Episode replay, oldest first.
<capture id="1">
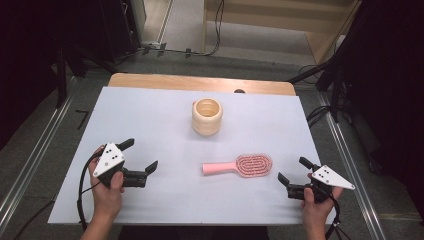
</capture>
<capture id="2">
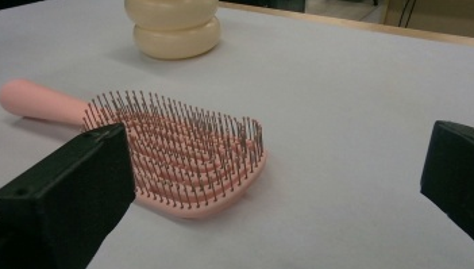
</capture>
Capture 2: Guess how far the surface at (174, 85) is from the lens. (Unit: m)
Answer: 0.292 m.
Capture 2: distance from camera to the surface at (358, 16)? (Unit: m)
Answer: 2.684 m.
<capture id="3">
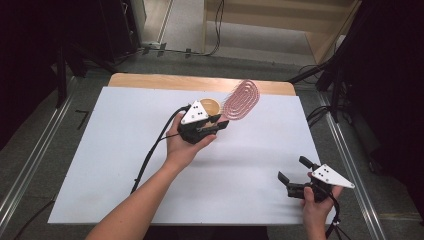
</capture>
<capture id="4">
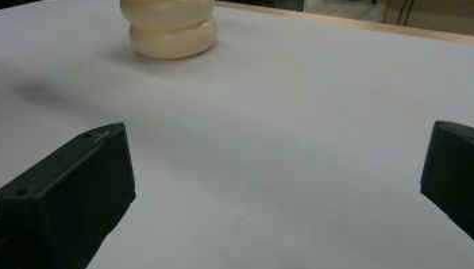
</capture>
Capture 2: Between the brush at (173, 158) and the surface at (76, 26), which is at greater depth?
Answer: The surface at (76, 26).
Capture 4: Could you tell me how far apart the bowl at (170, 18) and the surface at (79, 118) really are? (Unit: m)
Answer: 0.134 m.
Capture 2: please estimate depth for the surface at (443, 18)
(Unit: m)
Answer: 1.236 m.
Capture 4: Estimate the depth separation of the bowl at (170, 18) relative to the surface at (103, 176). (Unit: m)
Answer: 0.229 m.
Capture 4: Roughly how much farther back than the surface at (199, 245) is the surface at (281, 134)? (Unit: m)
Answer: 0.067 m.
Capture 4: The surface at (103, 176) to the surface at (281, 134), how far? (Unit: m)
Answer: 0.156 m.
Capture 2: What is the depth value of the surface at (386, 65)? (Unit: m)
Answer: 0.300 m.
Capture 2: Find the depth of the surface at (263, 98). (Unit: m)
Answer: 0.263 m.
